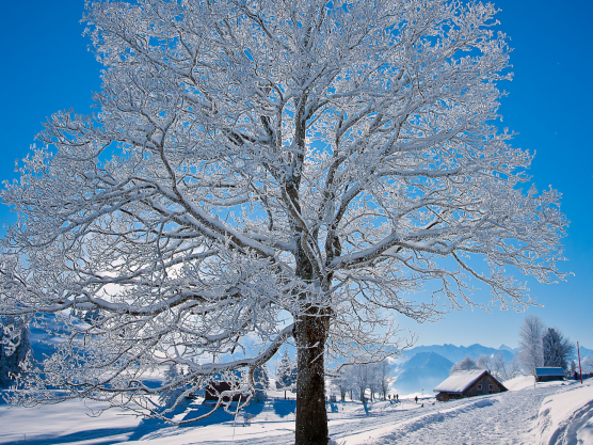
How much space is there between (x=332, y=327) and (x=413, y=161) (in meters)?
4.04

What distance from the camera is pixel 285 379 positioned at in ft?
41.6

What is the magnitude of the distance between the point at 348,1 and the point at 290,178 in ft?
11.8

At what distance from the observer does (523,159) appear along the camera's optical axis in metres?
6.79

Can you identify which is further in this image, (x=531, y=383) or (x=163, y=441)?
(x=531, y=383)

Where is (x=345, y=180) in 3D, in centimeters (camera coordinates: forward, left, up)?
(635, -78, 69)

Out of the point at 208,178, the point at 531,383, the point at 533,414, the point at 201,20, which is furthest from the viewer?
the point at 531,383

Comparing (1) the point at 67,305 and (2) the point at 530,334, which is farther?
(2) the point at 530,334

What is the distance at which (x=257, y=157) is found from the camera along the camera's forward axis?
18.1 ft

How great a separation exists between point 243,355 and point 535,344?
77.2 meters

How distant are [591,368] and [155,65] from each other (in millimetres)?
98076

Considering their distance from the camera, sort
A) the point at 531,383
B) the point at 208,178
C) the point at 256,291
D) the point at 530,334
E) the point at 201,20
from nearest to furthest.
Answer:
the point at 256,291 < the point at 201,20 < the point at 208,178 < the point at 531,383 < the point at 530,334

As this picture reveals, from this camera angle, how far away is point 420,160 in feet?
24.7

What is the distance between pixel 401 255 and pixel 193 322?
13.9ft

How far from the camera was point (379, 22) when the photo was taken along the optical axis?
7.02 meters

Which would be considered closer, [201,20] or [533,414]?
[201,20]

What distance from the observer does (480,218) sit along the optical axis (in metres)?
6.62

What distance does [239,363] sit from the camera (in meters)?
6.95

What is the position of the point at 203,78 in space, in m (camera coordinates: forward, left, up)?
(6.54, 1.60, 2.48)

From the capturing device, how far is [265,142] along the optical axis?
7.31 m

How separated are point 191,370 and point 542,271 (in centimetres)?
639

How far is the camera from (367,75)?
7.17m

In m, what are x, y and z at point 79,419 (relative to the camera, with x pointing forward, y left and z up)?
(47.01, 25.37, -22.84)
